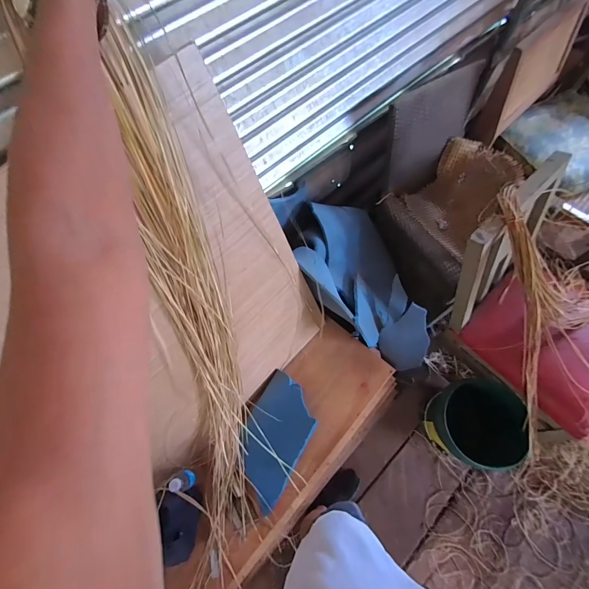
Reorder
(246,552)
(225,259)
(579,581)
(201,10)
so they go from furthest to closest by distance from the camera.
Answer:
1. (579,581)
2. (246,552)
3. (225,259)
4. (201,10)

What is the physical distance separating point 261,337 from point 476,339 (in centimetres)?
76.6

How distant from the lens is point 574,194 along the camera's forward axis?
3.988ft

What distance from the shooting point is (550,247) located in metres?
1.285

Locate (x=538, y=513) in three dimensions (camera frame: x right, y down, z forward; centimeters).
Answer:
(94.4, 84.8, 119.9)

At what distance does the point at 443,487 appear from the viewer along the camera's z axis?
1253 mm

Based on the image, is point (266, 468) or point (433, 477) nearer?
point (266, 468)

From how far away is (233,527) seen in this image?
96.7cm

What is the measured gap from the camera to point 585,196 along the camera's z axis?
1.208 m

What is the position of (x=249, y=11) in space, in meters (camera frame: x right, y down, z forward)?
(-0.083, -0.519, 0.569)

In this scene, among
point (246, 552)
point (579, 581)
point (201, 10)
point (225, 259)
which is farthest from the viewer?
point (579, 581)

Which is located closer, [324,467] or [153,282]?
[153,282]

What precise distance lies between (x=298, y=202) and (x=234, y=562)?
1165mm

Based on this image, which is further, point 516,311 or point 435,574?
point 435,574

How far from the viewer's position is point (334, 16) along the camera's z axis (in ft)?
2.324

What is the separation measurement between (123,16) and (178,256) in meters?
0.345

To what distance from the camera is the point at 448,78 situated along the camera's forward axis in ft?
3.314

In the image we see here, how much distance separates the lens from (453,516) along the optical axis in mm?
1222

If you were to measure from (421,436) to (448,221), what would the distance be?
0.903 metres

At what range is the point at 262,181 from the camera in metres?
0.932

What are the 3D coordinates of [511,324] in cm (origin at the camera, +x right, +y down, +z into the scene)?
(69.5, 9.5, 99.1)

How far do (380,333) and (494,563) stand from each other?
965 mm

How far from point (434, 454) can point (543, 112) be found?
1.481 meters
